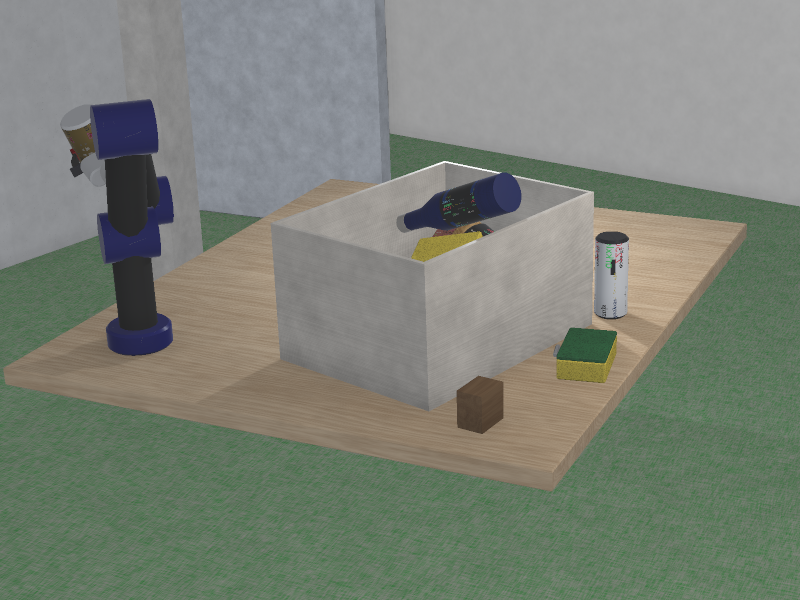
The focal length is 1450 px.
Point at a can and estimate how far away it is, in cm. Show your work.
Location: (611, 275)
Opposite edges: (610, 319), (612, 231)
Size in pixels = √((612 − 610)² + (319 − 231)²) = 88 px
Actual size ≈ 14.2 cm
Distance from the camera = focal length × actual size / size in pixels = 1450 × 14.2 / 88 = 234.0 cm
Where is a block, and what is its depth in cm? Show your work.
Location: (480, 404)
Opposite edges: (479, 376), (481, 433)
Size in pixels = √((481 − 479)² + (433 − 376)²) = 57 px
Actual size ≈ 8.1 cm
Distance from the camera = focal length × actual size / size in pixels = 1450 × 8.1 / 57 = 206.1 cm
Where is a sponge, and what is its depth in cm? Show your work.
Location: (586, 355)
Opposite edges: (558, 352), (614, 357)
Size in pixels = √((614 − 558)² + (357 − 352)²) = 56 px
Actual size ≈ 8.4 cm
Distance from the camera = focal length × actual size / size in pixels = 1450 × 8.4 / 56 = 217.5 cm
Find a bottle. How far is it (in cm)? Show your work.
Location: (465, 204)
Opposite edges: (452, 188), (464, 225)
Size in pixels = √((464 − 452)² + (225 − 188)²) = 39 px
Actual size ≈ 5.9 cm
Distance from the camera = focal length × actual size / size in pixels = 1450 × 5.9 / 39 = 219.4 cm
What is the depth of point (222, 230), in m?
5.197
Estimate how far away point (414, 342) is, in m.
2.009
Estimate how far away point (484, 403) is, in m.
1.950
